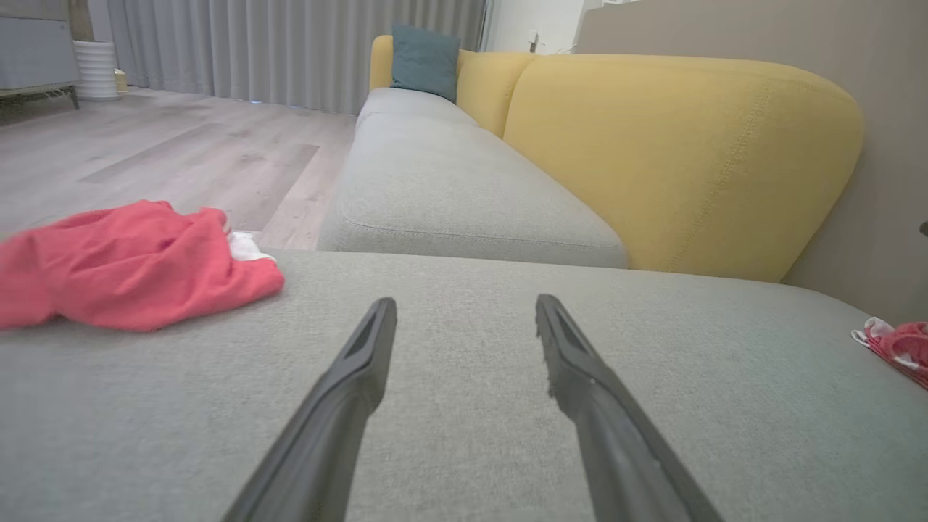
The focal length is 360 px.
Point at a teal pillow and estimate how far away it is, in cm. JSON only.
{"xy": [423, 48], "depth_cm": 235.7}
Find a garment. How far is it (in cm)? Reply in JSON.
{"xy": [127, 267], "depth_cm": 23.8}
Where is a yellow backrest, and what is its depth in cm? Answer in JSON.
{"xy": [700, 146], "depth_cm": 58.7}
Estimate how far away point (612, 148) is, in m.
0.807
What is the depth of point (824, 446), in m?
0.242
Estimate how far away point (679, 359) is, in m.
0.299
